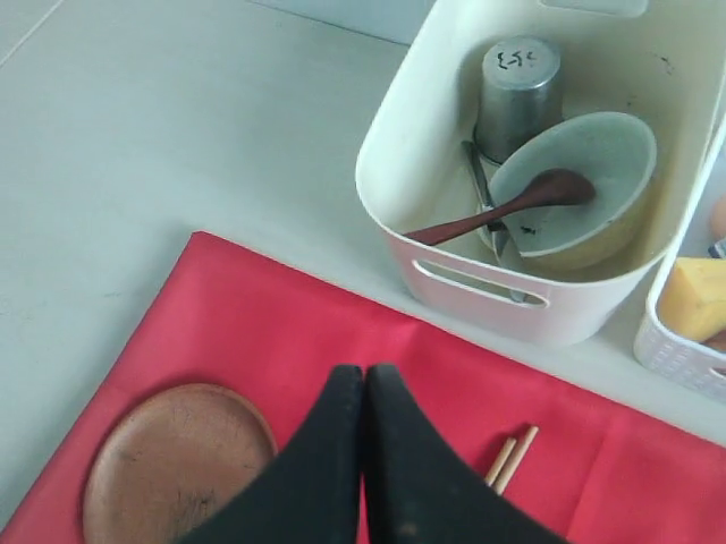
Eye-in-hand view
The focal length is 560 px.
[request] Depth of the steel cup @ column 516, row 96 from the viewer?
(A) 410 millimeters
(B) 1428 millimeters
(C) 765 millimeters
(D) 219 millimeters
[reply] A
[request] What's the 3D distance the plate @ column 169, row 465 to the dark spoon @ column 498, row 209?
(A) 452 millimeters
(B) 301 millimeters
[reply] B
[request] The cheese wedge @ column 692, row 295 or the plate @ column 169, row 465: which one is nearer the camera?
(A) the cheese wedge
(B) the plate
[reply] A
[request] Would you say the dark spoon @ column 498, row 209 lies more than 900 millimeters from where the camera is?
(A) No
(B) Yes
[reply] A
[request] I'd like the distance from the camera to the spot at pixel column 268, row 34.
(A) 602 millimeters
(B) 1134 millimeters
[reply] A
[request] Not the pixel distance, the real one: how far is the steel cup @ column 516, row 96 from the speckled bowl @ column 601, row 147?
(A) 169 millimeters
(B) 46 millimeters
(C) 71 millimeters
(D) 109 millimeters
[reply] C
